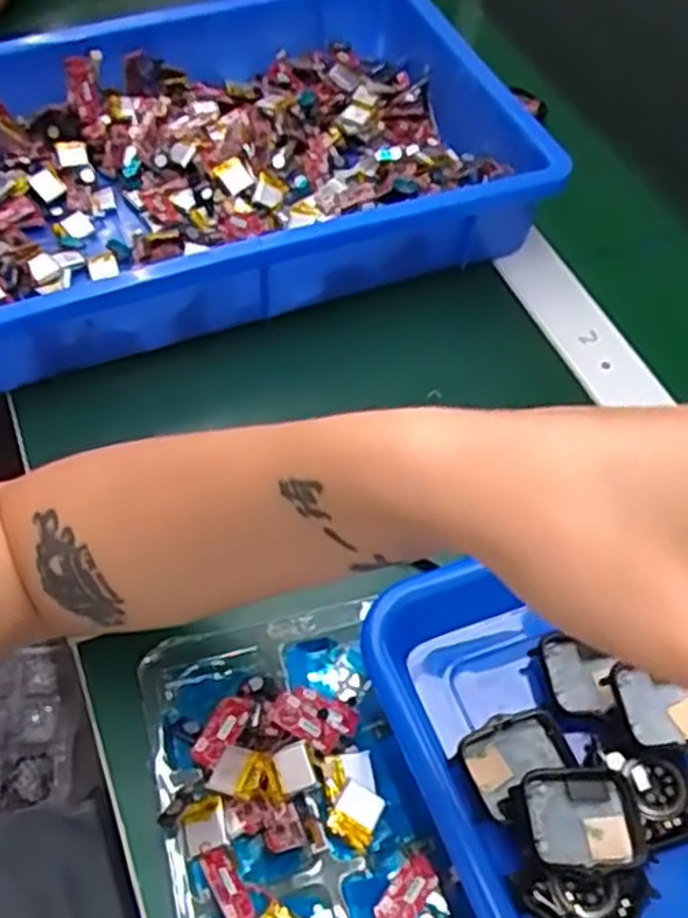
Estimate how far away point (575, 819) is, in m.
0.302
